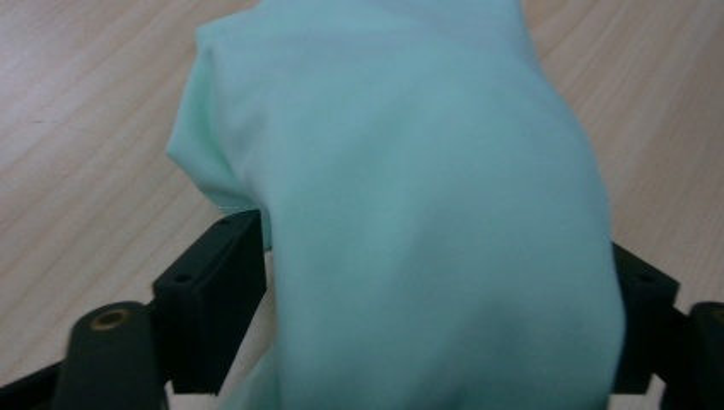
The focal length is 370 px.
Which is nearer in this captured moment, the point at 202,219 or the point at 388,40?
the point at 388,40

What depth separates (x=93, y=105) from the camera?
13.1cm

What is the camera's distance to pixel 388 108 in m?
0.07

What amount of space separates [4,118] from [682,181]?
24.2 cm

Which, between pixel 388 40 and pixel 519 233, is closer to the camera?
pixel 519 233

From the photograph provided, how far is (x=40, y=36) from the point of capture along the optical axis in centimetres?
13.9

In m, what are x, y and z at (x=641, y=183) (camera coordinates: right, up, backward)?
(0.100, 0.008, -0.132)

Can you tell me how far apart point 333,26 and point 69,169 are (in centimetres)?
10.3

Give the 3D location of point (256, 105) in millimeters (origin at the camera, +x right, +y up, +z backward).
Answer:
(-21, 20, -75)

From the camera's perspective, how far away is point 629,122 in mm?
139

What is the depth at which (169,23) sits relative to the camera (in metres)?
0.14

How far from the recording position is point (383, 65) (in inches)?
3.00

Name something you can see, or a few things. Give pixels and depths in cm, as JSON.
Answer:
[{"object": "bunched mint-green cloth", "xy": [410, 222], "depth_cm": 5.8}]

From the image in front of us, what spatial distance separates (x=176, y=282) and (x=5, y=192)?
0.336ft

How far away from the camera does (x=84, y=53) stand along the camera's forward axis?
138mm

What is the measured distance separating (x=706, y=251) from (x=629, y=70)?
0.240ft

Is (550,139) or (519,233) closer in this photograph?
(519,233)

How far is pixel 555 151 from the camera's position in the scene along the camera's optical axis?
0.221 ft
